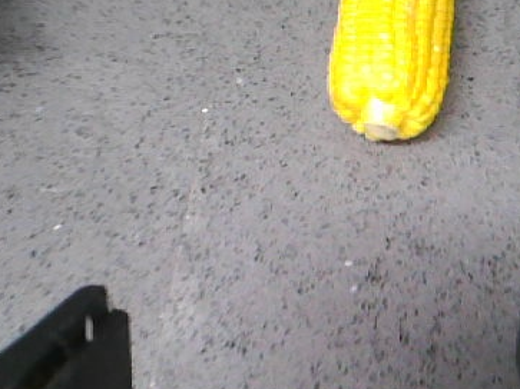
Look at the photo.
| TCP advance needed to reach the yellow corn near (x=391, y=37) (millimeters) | 182 |
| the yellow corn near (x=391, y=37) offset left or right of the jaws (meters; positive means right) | +0.030 |
